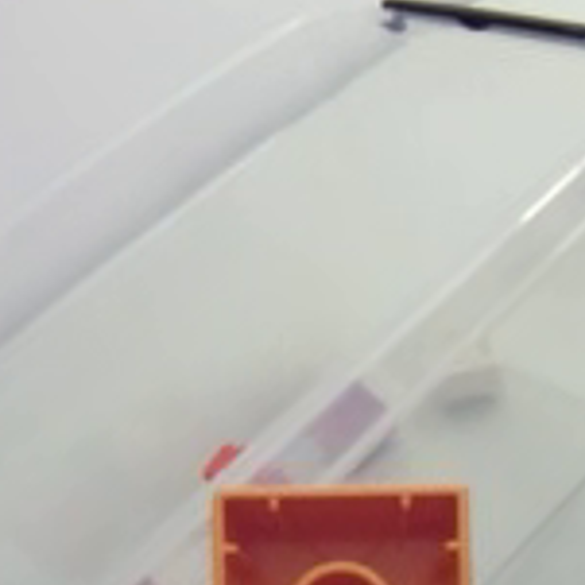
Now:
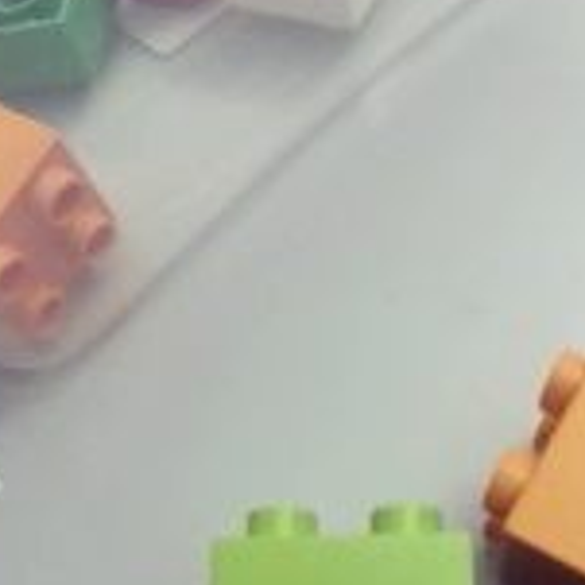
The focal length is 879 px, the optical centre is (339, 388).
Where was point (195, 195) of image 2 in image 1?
out of view
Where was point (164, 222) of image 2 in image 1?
out of view
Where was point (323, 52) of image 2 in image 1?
out of view
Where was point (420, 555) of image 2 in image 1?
out of view
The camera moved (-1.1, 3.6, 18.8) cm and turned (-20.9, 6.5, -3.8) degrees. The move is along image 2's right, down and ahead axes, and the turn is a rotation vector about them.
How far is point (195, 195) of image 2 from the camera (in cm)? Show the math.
Same point in image 1: out of view, so can't triangulate
Depth by eye ~ 15.2 cm
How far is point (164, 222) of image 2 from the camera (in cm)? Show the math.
Same point in image 1: out of view, so can't triangulate
Depth by eye ~ 15.0 cm
